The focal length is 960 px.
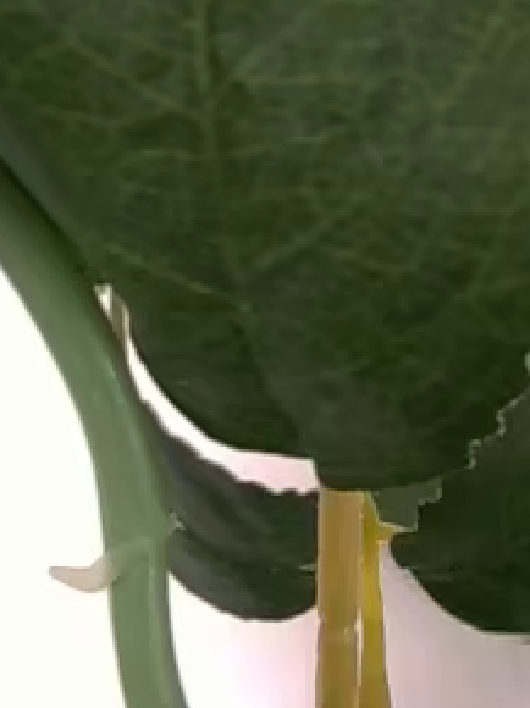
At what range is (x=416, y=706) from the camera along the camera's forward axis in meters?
0.279

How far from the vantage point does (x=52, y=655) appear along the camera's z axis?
0.876ft

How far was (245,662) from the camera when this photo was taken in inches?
10.75

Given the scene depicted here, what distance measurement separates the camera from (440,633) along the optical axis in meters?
0.280

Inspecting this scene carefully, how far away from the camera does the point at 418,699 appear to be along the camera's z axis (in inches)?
11.00

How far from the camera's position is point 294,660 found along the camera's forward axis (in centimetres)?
27.4

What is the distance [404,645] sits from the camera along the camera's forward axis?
27.9cm

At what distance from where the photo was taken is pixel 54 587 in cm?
26.7
